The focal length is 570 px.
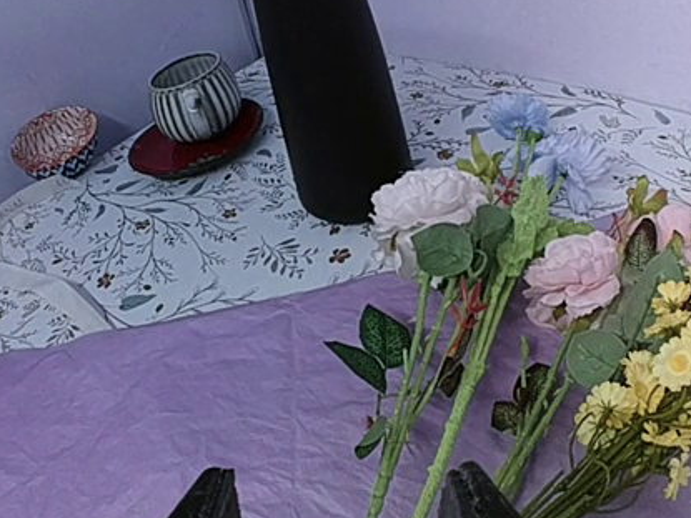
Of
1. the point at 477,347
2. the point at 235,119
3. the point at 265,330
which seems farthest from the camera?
the point at 235,119

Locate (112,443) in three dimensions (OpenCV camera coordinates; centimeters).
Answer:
(-14.8, 12.1, 33.2)

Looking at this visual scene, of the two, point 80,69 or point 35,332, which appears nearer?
point 35,332

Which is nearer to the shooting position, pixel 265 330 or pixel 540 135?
pixel 265 330

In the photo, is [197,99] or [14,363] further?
[197,99]

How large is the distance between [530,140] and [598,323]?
0.674 feet

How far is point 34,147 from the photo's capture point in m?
0.609

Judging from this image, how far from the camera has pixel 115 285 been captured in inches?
17.91

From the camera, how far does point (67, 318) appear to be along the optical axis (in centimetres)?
43.5

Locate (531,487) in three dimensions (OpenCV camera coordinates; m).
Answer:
(0.094, 0.118, 0.264)

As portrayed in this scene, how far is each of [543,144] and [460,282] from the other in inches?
7.44

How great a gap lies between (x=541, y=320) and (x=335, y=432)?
140mm

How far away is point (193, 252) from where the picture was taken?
18.39 inches

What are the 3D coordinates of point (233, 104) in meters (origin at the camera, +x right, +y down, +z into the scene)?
(-0.119, -0.164, 0.581)

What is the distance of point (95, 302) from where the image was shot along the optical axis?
17.47 inches

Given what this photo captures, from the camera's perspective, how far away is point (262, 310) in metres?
0.400

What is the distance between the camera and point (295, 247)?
0.448m

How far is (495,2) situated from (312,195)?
0.311 m

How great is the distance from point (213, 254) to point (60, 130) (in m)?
0.327

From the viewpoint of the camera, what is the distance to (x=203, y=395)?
35.2 cm

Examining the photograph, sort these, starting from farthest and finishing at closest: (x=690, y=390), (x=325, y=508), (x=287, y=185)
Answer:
1. (x=287, y=185)
2. (x=325, y=508)
3. (x=690, y=390)

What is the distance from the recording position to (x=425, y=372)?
0.315 m

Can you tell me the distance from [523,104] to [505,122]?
0.024 m
